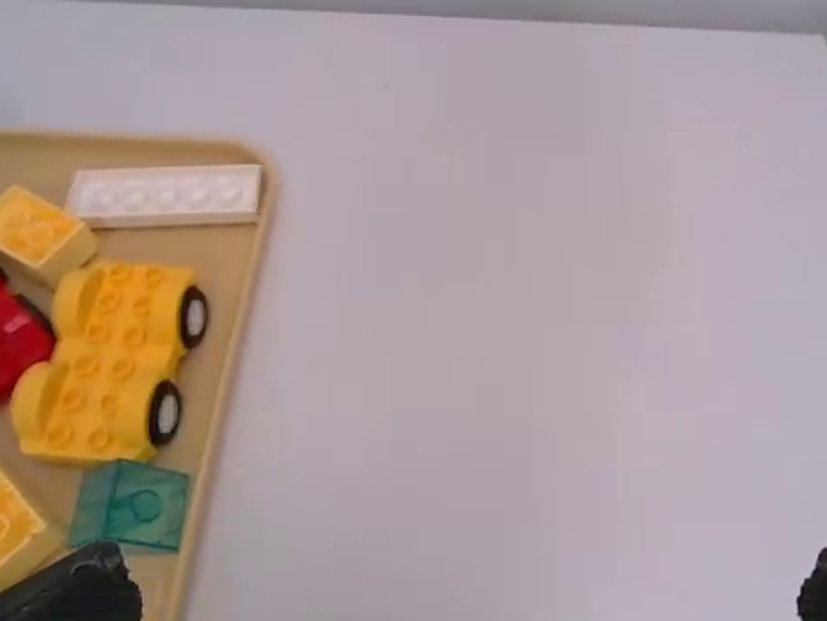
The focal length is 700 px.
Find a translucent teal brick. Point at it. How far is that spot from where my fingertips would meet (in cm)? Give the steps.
Where the fingertips would meet: at (465, 584), depth ≈ 9.5 cm
Translucent teal brick: at (132, 508), depth ≈ 27.3 cm
Ahead = object depth − fingertip depth = 27.3 − 9.5 = 17.8 cm
Right of the fingertips ≈ -13.1 cm
Down from the fingertips ≈ 3.5 cm
Distance = √(ahead² + right² + down²) = √(17.8² + (-13.1)² + 3.5²) = 22.4 cm
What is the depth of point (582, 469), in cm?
30.4
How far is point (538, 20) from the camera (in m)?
0.474
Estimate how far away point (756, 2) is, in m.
0.453
